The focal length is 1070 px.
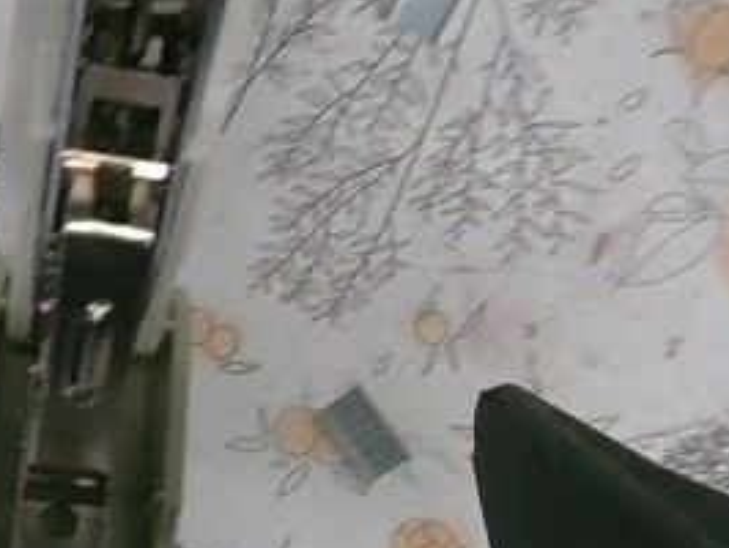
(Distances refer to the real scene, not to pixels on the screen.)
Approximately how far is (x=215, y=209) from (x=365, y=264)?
0.040 meters

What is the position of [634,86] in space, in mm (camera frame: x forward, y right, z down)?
(253, 60, -42)

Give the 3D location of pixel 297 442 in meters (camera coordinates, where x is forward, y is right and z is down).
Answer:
(0.271, -0.017, 0.043)

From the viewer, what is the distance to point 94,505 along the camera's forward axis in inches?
5.16

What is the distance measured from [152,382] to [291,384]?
0.130 meters

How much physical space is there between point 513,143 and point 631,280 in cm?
4.2

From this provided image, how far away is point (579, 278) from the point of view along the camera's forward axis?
0.852ft

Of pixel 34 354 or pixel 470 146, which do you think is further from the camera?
pixel 470 146

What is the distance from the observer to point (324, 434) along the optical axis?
27.1 centimetres

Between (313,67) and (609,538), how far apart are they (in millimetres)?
170

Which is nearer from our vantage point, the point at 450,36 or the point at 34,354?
the point at 34,354

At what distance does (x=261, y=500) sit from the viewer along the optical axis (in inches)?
10.81

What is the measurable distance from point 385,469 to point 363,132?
0.084 meters

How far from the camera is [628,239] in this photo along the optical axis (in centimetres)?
25.8

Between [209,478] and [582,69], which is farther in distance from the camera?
[209,478]

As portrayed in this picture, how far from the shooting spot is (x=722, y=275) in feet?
0.844

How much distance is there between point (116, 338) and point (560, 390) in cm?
15.7

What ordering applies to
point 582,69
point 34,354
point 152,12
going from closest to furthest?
1. point 152,12
2. point 34,354
3. point 582,69

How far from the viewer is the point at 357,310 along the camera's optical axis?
265 millimetres

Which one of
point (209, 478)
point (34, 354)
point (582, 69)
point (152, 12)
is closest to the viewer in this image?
point (152, 12)

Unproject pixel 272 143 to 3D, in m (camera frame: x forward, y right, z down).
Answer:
(0.261, -0.023, -0.032)

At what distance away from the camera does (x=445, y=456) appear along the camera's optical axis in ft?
0.882

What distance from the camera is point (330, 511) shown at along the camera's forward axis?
0.897 ft
